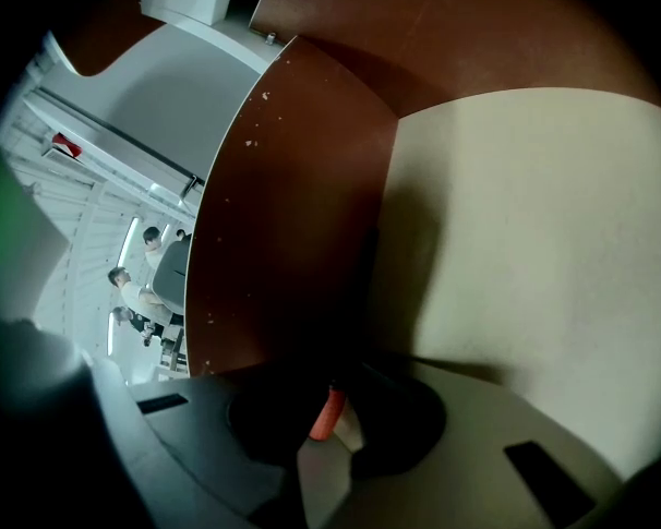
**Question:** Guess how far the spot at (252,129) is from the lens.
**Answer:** Roughly 55mm.

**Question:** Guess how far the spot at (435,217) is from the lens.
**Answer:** Roughly 73mm.

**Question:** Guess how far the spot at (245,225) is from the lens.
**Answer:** Roughly 63mm.

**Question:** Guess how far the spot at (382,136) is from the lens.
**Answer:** Roughly 93mm.

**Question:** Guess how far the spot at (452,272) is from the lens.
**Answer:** Roughly 63mm.

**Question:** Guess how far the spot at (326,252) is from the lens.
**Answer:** Roughly 87mm.

